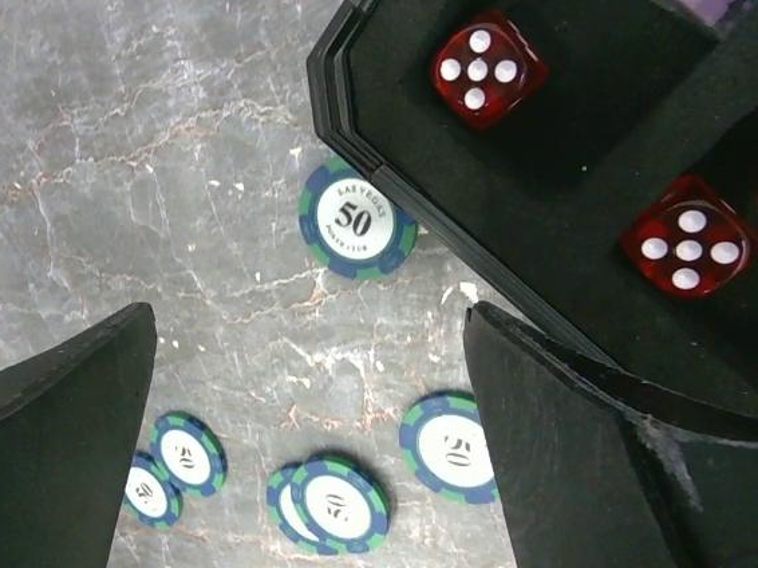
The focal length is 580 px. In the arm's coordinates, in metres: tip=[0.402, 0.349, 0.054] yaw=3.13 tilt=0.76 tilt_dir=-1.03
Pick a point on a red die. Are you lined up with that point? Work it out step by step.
Red die: at (490, 71)
Going straight down, the gripper lands at: (369, 270)
Error right in the image ≈ 0.042 m
Error up in the image ≈ 0.058 m
Image right, in the arm's axes = (cos(yaw), sin(yaw)) = (cos(3.13), sin(3.13)) = (-1.000, 0.012)
Image up, in the arm's axes = (-sin(yaw), cos(yaw)) = (-0.012, -1.000)
Move = error right × image right + error up × image up = 0.042 × (-1.000, 0.012) + 0.058 × (-0.012, -1.000) = (-0.043, -0.057) m
New position = tip + move = (0.402, 0.349) + (-0.043, -0.057) = (0.359, 0.292) m
Distance to move = √((-0.043)² + (-0.057)²) = 0.071 m
Lined up (within 0.02 m)? 0.071 ≥ 0.02, so no
